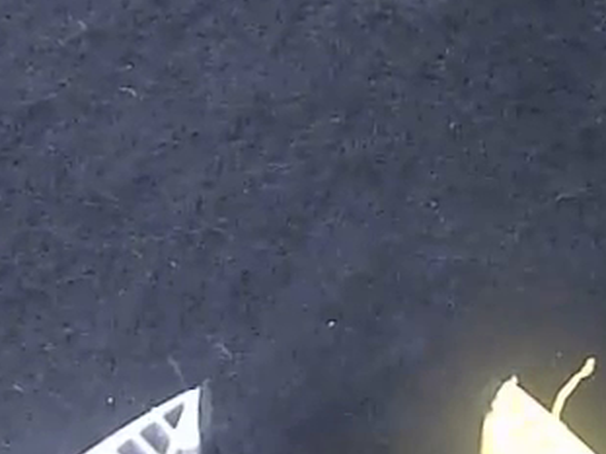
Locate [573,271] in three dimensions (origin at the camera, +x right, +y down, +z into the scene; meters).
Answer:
(0.053, 0.009, 0.175)

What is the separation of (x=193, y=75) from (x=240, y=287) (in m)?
0.043

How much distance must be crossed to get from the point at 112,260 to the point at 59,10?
0.051 metres

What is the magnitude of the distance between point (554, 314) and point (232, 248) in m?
0.064

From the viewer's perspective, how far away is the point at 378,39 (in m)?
0.183

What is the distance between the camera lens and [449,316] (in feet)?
0.557

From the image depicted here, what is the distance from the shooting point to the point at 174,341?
0.164m

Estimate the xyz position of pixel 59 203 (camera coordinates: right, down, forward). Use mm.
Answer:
(-46, -4, 168)

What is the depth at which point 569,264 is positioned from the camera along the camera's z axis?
0.574 feet

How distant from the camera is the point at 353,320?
16.8 centimetres

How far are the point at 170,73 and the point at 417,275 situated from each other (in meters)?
0.063

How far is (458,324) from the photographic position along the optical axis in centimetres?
17.0

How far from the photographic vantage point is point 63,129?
17.2cm

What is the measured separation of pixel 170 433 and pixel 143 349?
0.051 meters

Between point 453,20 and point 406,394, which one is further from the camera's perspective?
point 453,20

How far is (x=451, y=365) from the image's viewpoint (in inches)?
6.59

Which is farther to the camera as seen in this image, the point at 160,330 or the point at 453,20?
the point at 453,20

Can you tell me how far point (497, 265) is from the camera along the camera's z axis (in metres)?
0.173

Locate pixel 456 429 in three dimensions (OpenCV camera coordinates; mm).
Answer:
(29, 38, 164)

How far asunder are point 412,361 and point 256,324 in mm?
30
